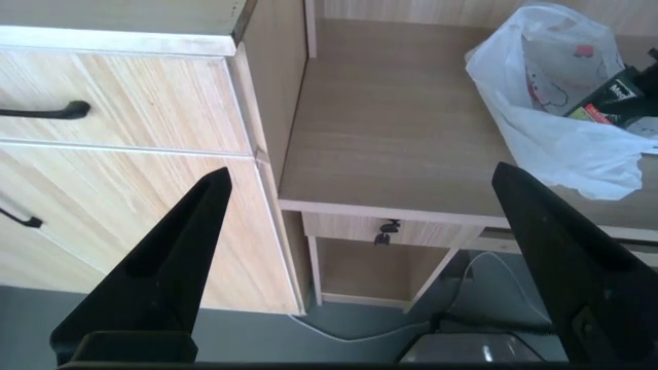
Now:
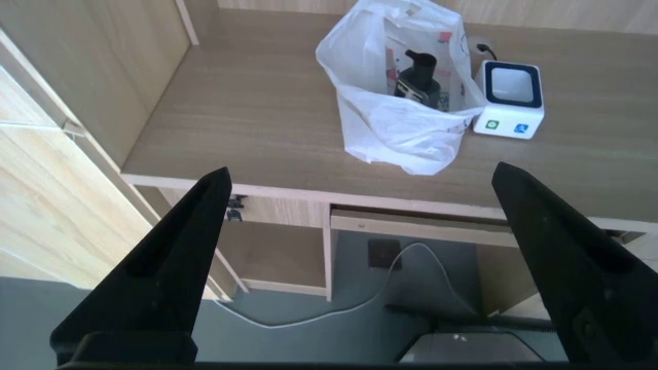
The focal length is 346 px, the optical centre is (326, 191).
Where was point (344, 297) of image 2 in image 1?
[420, 309]
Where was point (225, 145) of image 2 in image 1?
[380, 167]
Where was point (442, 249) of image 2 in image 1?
[511, 258]
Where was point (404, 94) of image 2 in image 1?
[579, 115]
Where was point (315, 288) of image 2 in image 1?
[397, 301]
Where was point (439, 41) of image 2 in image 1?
[575, 55]
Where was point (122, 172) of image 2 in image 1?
[280, 197]
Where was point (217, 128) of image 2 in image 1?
[365, 149]
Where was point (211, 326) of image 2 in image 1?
[287, 341]
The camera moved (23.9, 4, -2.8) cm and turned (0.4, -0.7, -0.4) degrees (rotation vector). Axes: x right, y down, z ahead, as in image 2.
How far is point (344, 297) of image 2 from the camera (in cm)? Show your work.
Same point in image 1: (420, 309)
Lens distortion: small
With the camera's turn undone = (420, 309) rotated by (-0.4, 0.7, 0.4) degrees = (424, 313)
Disparity in x = 424 − 344 = 80 px
Pixels from centre = 424 − 326 = 98 px
Depth = (focal length × move right − pixels from centre × move ahead) / disparity = (346 × 23.9 − 98 × (-2.8)) / 80 = (8269.4 − (-274.4)) / 80 = 8543.8 / 80 = 106.8 cm
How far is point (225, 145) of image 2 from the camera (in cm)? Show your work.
Same point in image 1: (380, 167)
Lens distortion: small
With the camera's turn undone = (380, 167) rotated by (-0.4, 0.7, 0.4) degrees = (384, 170)
Disparity in x = 384 − 225 = 159 px
Pixels from centre = 384 − 326 = 58 px
Depth = (focal length × move right − pixels from centre × move ahead) / disparity = (346 × 23.9 − 58 × (-2.8)) / 159 = (8269.4 − (-162.4)) / 159 = 8431.8 / 159 = 53.0 cm
